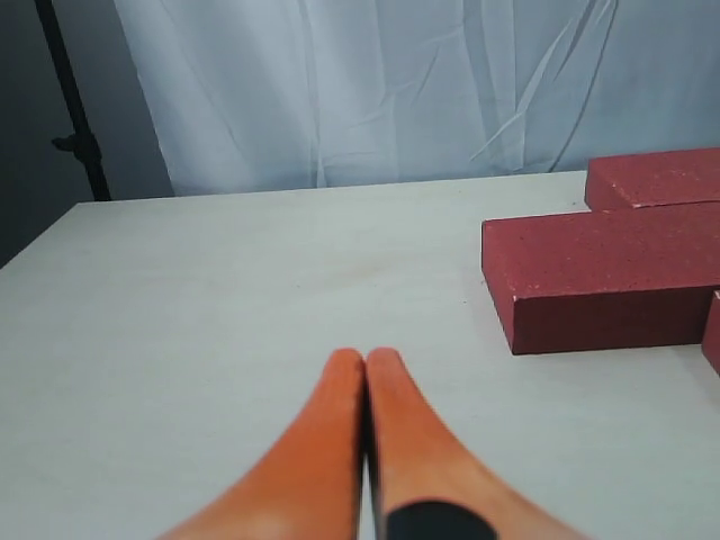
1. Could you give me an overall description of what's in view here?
A pale tabletop fills most of the view, with several dark red rectangular blocks on the right side. Two orange gripper fingers reach in from the bottom, and a whitish sheet hangs behind the table. A black pole stands at the back left.
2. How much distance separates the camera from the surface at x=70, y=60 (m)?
~0.701 m
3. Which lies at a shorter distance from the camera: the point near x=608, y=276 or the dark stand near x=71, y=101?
the point near x=608, y=276
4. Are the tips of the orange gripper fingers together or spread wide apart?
Together, nearly closed
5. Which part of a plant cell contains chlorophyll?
The chloroplasts
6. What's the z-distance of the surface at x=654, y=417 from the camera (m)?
~0.341 m
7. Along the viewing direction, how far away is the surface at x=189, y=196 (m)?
~0.763 m
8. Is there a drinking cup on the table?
No, there is no cup on the table.
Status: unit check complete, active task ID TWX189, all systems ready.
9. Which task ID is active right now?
TWX189
